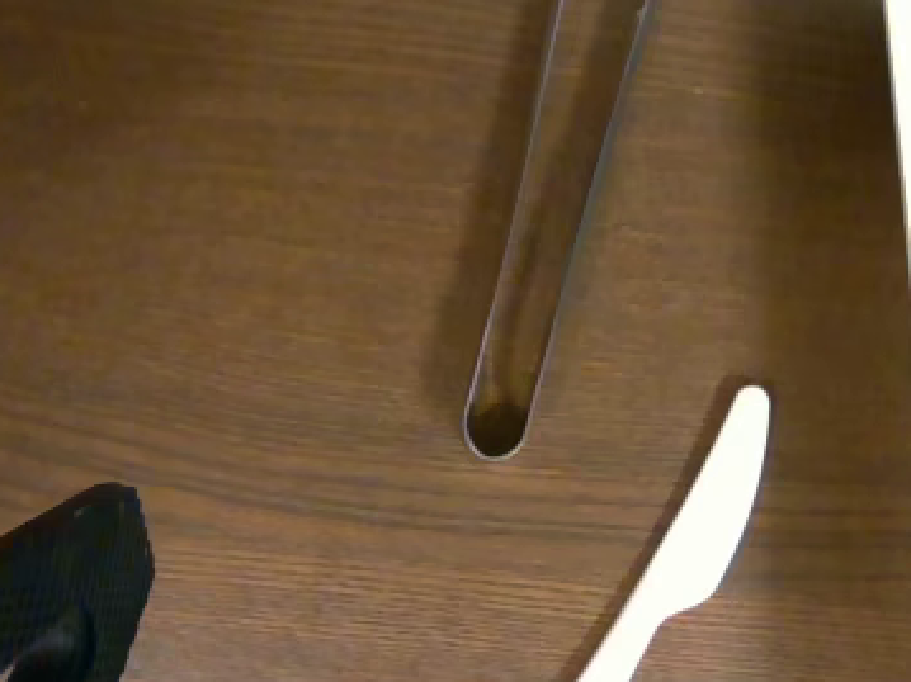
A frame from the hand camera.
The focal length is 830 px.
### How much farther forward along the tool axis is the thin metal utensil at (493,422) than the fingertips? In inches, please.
Looks like 6.2 in.

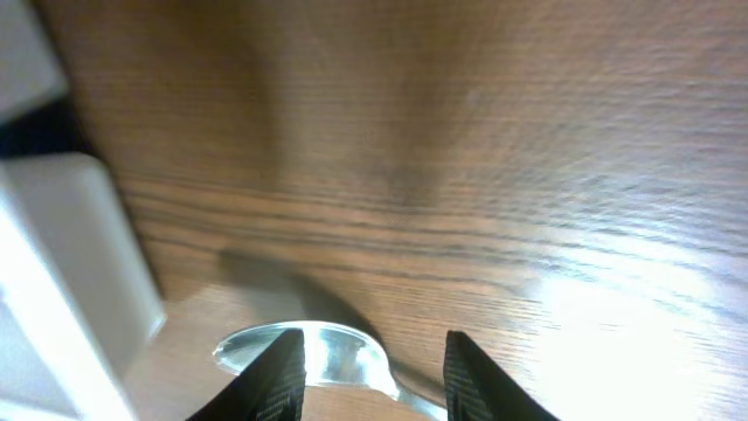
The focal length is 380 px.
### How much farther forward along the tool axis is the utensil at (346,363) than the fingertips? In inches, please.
Looks like 1.5 in.

